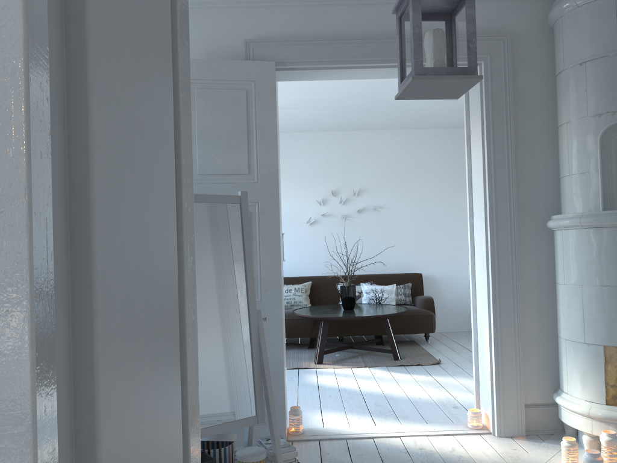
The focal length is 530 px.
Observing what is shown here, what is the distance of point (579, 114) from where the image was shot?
299 centimetres

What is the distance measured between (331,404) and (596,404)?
73.9 inches

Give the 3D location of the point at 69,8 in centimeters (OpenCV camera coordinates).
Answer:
(-14, -14, 32)

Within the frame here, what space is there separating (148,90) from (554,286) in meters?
3.40

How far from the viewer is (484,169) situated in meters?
3.36

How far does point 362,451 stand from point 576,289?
60.0 inches

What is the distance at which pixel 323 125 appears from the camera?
702cm

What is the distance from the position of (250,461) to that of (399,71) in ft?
5.86

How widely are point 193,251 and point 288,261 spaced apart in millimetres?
6721

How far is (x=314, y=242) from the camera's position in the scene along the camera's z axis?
7.32m

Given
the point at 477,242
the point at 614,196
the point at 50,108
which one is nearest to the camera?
the point at 50,108

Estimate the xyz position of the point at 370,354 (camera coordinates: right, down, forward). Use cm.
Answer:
(69, 126, 597)

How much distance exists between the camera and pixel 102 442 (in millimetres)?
318

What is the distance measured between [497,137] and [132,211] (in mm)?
3268

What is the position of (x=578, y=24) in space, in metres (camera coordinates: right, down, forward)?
(1.50, -1.21, 2.98)

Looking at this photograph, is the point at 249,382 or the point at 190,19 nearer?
the point at 249,382

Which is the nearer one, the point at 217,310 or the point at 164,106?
the point at 164,106

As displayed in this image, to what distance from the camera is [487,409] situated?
3414mm

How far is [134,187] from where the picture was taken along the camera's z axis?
0.40 metres

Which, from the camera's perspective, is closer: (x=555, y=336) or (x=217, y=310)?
(x=217, y=310)

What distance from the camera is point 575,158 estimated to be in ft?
9.89

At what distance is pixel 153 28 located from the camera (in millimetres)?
462

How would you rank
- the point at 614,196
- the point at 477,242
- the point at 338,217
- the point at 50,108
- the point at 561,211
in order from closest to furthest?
1. the point at 50,108
2. the point at 614,196
3. the point at 561,211
4. the point at 477,242
5. the point at 338,217
